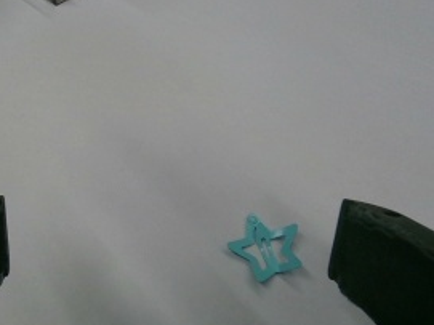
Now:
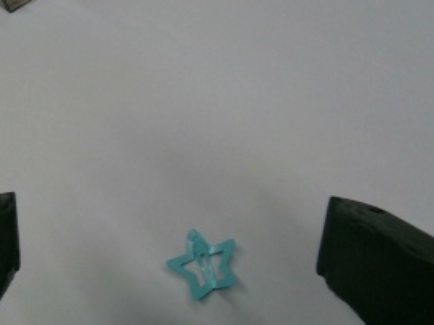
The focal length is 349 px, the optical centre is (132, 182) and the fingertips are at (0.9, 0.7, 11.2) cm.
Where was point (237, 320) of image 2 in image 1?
[302, 306]
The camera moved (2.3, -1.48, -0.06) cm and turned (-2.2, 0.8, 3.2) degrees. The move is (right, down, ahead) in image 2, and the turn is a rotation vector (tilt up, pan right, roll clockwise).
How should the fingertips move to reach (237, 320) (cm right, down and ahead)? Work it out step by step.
Same point in image 1: (302, 306)
Lens distortion: small
Corrected for the turn = (302, 306) rotated by (2.2, -0.8, -3.2) degrees = (300, 281)
Shift in x = 300 − 237 = 63 px
Pixels from centre = 300 − 132 = 168 px
Depth = (focal length × move right − pixels from centre × move ahead) / shift = (349 × 2.3 − 168 × (-0.06)) / 63 = (802.7 − (-10.08)) / 63 = 812.78 / 63 = 12.9 cm
Right of the camera = (x − centre x) × depth / focal length = (237 − 132) × 12.9 / 349 = 3.9 cm
Down from the camera = (y − centre y) × depth / focal length = (320 − 182) × 12.9 / 349 = 5.1 cm
From the fingertips = (right, down, depth) − fingertips = (3.9, 5.1, 12.9) − (0.9, 0.7, 11.2) = (3.0, 4.4, 1.7) cm
Between the fingers? no
